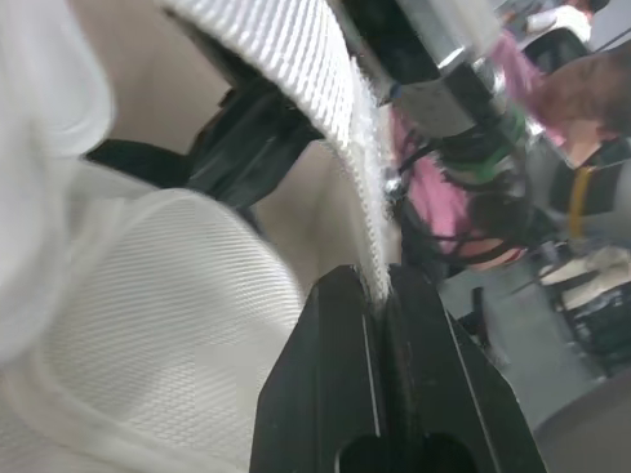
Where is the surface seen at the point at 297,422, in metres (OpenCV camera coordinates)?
(-0.002, 0.022, 0.059)

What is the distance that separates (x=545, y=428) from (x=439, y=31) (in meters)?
0.246

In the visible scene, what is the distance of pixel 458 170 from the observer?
0.346m

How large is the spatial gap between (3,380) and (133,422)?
0.090 feet

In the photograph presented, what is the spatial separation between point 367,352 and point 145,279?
81mm

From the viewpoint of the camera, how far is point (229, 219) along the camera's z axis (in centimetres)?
16.1

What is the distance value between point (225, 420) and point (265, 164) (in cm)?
9.9

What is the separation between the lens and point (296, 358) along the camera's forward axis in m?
0.067

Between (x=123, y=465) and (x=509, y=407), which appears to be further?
(x=123, y=465)

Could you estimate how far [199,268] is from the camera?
144 millimetres

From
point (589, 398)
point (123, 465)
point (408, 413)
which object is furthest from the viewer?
point (589, 398)

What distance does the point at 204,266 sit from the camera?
0.146 m

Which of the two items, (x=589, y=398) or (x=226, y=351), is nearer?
(x=226, y=351)

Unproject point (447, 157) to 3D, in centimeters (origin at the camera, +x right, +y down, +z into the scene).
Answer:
(8.8, -5.2, 34.1)

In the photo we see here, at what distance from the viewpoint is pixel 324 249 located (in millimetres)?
292

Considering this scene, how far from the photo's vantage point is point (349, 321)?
2.82 inches

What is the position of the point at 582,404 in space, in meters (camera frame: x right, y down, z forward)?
(0.156, 0.098, 0.289)

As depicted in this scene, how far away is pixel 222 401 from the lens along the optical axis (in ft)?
0.424

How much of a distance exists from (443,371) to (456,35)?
0.135 metres

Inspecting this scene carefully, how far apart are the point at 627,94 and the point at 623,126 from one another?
0.059 meters

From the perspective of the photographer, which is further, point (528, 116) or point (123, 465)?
point (528, 116)

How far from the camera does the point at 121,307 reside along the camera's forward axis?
12.1cm

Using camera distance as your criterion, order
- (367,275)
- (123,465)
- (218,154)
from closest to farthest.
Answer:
(367,275) → (123,465) → (218,154)
